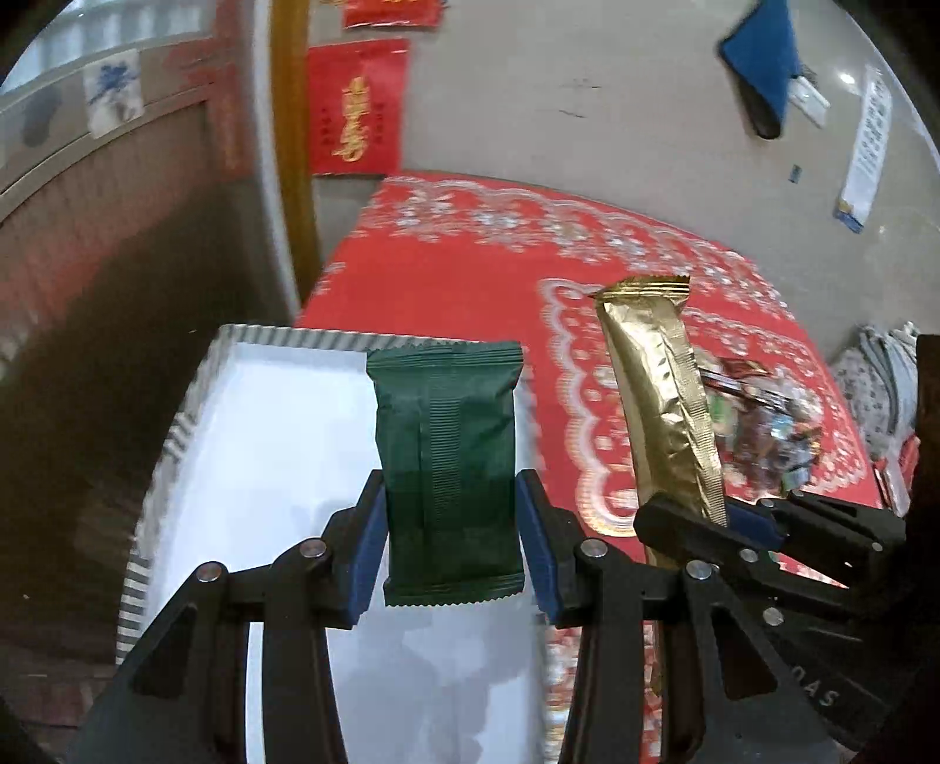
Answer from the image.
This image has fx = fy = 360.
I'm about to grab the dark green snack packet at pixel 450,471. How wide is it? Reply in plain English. My estimate is 4.4 cm.
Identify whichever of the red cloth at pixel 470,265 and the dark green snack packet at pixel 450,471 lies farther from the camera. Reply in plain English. The red cloth is more distant.
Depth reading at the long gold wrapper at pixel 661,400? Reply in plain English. I'd estimate 12.0 cm.
